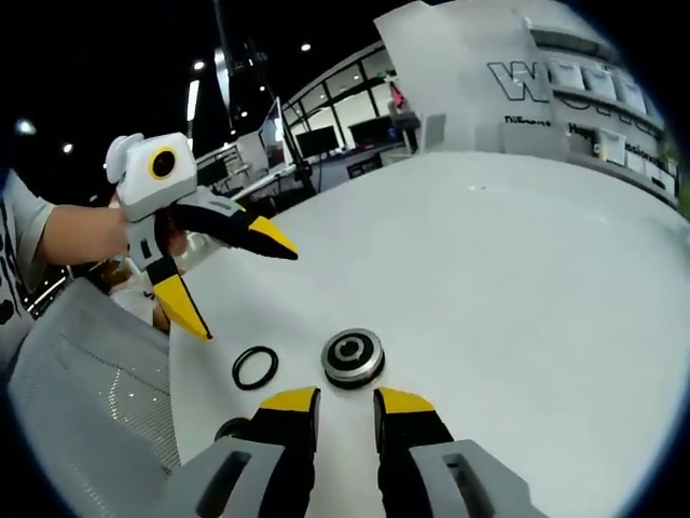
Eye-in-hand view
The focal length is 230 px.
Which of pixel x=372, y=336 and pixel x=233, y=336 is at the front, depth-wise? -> pixel x=372, y=336
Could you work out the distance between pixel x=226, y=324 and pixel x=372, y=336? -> about 0.187m
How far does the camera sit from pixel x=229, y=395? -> about 0.155m
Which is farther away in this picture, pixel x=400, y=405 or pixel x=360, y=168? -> pixel x=360, y=168
